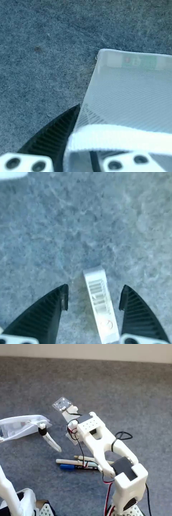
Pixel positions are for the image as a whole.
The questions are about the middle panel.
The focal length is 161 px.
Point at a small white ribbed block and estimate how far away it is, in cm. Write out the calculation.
Location: (99, 305)
Edge pixels: (92, 307), (112, 303)
Apparent span = √((112 - 92)² + (307 - 303)²) = 20 px
Actual span ≈ 1.6 cm
Distance from the camera = focal length × actual span / apparent span = 161 × 1.6 / 20 = 12.9 cm
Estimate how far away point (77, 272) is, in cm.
13.2
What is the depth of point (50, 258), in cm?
13.0
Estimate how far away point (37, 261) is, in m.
0.130
